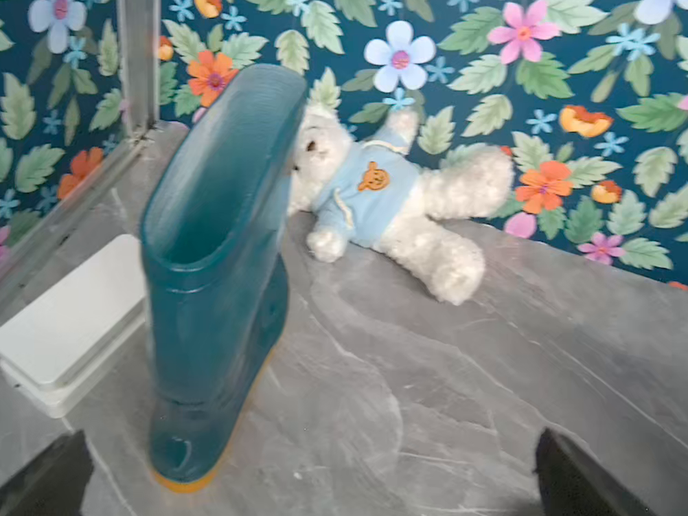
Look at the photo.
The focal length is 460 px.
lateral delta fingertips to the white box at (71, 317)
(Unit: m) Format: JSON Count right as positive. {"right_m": -0.208}
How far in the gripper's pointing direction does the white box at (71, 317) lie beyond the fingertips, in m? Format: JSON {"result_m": 0.239}
